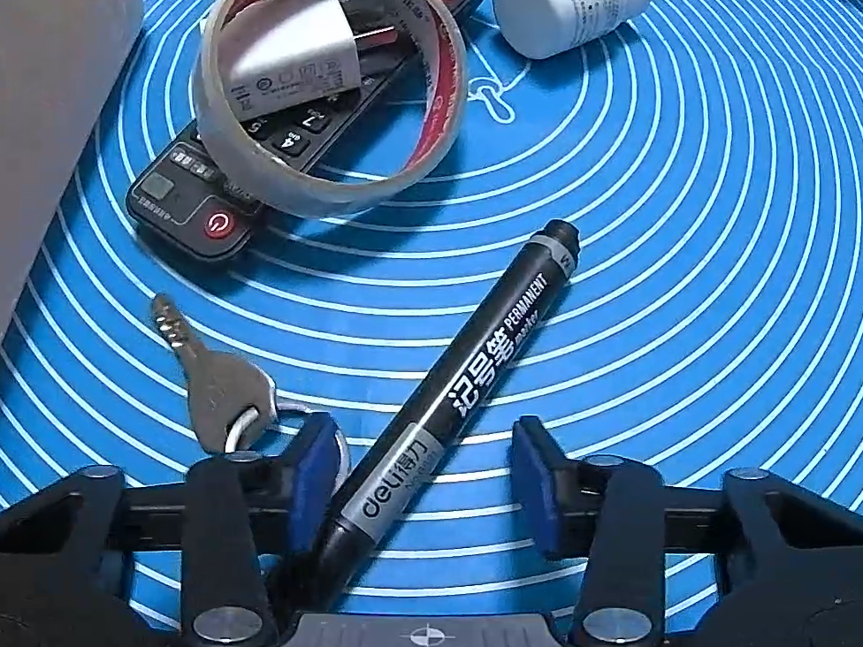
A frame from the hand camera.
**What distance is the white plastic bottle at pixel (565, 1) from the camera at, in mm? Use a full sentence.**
The range from the camera to the white plastic bottle at pixel (565, 1) is 219 mm.

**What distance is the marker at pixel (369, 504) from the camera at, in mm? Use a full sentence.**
The range from the camera to the marker at pixel (369, 504) is 145 mm.

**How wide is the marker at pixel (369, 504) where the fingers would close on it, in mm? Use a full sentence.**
To grasp the marker at pixel (369, 504), the gripper must open about 15 mm.

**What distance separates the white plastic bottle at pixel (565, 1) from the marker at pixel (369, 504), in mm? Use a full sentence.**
The distance separating the white plastic bottle at pixel (565, 1) and the marker at pixel (369, 504) is roughly 180 mm.

